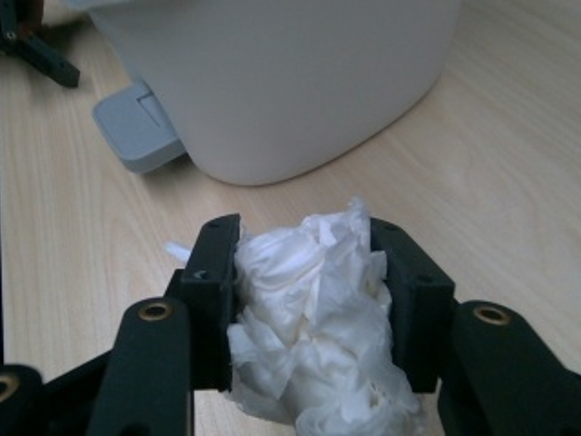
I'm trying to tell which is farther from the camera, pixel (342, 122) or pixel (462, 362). Looks like pixel (342, 122).
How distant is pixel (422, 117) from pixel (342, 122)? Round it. Just about 6 cm.
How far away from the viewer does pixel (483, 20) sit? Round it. Depth: 27 cm.
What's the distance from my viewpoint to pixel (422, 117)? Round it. 23 cm, roughly.
